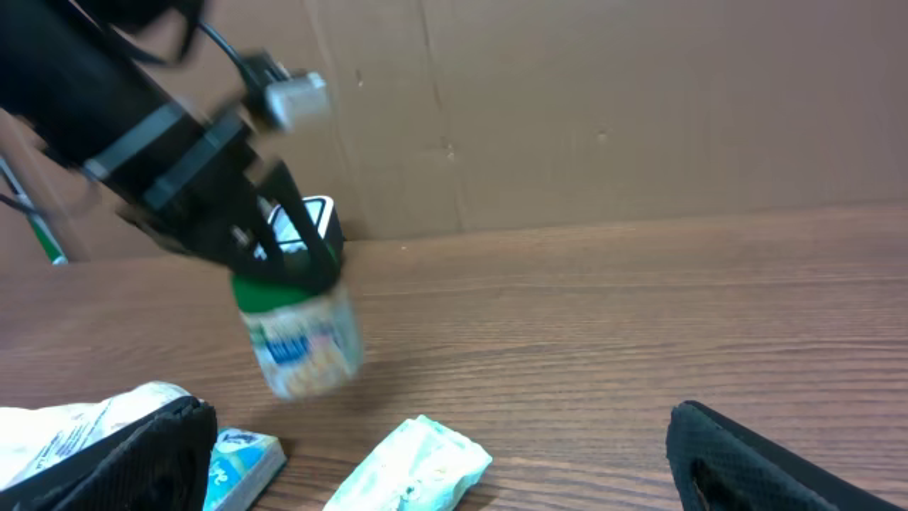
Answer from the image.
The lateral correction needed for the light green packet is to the left.
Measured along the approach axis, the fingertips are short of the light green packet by 4.8 in.
